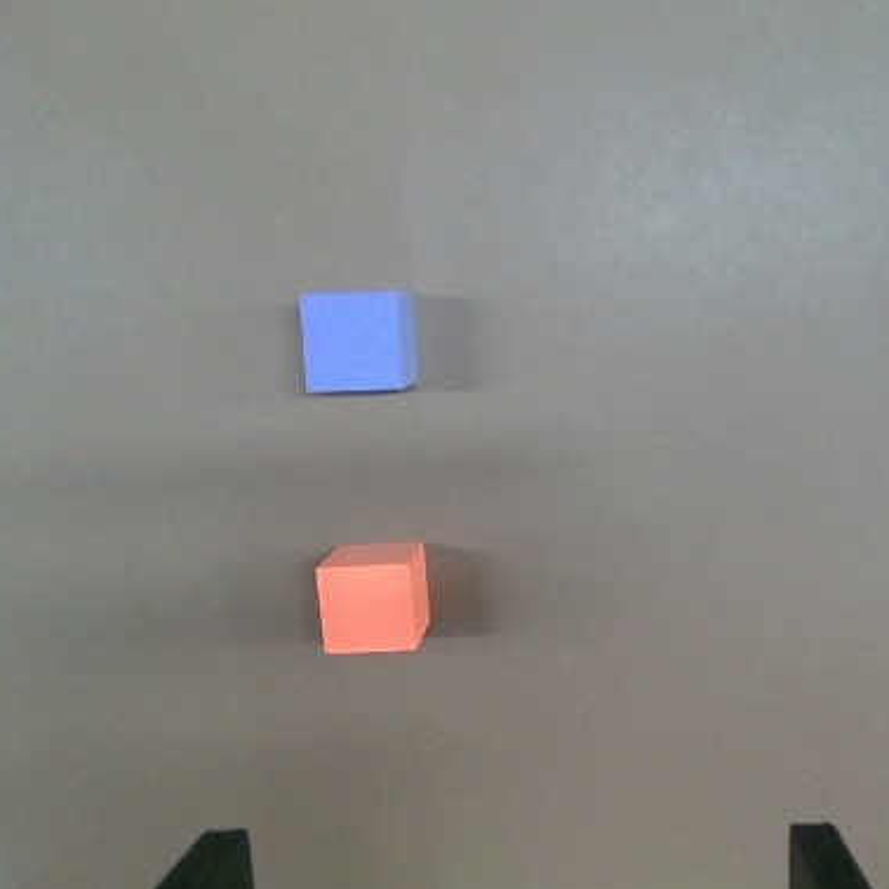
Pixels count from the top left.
5in: is the blue block at <358, 335> wider than that? Return a boolean. false
What does the orange block at <375, 586> measure across? 2.7in
Depth of the orange block at <375, 586> from the viewer? 23.4in
Please give distance of the blue block at <358, 335> from the orange block at <375, 586>. 6.4in
